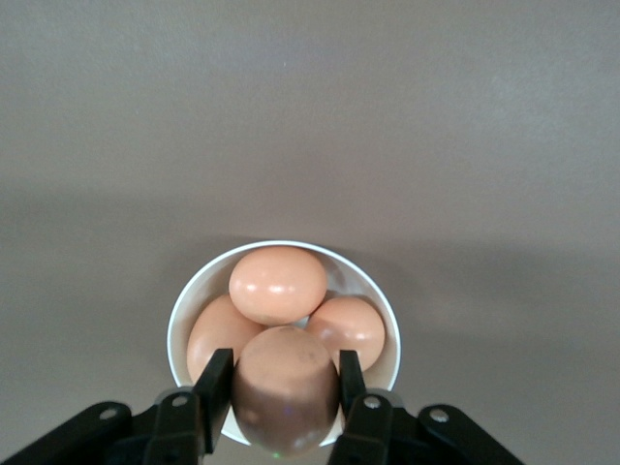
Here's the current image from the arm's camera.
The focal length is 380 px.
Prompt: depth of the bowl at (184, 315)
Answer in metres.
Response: Depth: 0.199 m.

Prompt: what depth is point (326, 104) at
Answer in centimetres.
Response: I'd estimate 20.6 cm.

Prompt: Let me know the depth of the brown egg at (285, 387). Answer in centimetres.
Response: Depth: 13.6 cm.

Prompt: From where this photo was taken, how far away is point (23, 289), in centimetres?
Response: Maybe 23.5 cm.

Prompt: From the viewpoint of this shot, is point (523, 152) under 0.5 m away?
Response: Yes

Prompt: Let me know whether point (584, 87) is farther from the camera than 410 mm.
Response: No

